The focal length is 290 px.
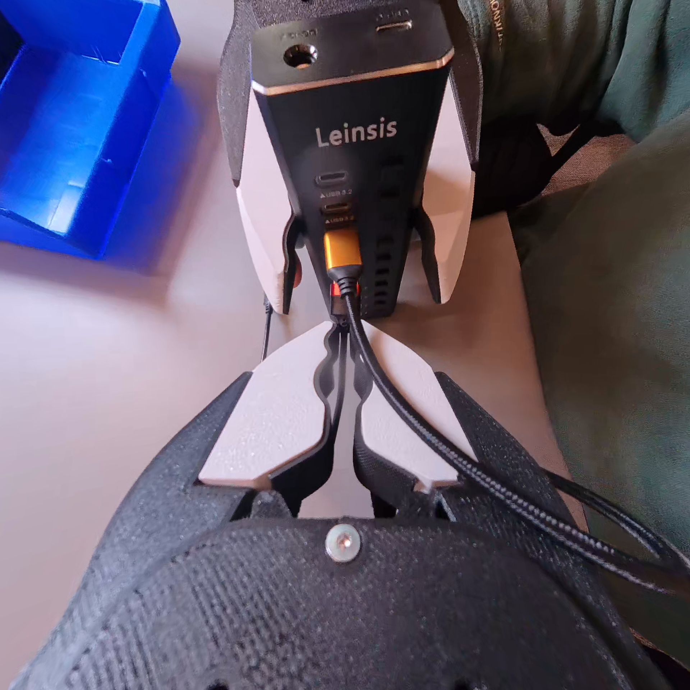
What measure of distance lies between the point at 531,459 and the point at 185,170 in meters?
0.316

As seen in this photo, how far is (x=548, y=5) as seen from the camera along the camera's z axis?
7.83 inches

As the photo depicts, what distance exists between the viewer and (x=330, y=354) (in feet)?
0.345

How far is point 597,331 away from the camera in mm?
204

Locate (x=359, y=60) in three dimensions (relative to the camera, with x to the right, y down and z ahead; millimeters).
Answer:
(4, -71, 72)

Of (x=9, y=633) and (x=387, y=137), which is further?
(x=9, y=633)

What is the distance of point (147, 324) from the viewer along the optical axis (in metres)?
0.226

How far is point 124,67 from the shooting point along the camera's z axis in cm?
20.5

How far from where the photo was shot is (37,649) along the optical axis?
7.21 inches

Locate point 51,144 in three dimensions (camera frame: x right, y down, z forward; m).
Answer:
(-0.249, -0.170, 0.245)

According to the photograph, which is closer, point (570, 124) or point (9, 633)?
point (9, 633)

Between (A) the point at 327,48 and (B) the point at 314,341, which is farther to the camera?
(B) the point at 314,341

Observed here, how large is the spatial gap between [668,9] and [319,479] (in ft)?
1.202

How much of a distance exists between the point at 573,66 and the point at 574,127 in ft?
0.242

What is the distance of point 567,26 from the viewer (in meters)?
0.208

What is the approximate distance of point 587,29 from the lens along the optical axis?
0.699 ft

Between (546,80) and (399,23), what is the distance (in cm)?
24.6

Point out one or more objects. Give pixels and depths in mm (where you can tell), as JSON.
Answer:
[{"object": "gold-plugged braided cable", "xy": [343, 254]}, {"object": "red-collared thin cable", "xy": [337, 295]}, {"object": "black hub", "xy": [351, 149], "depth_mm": 89}]
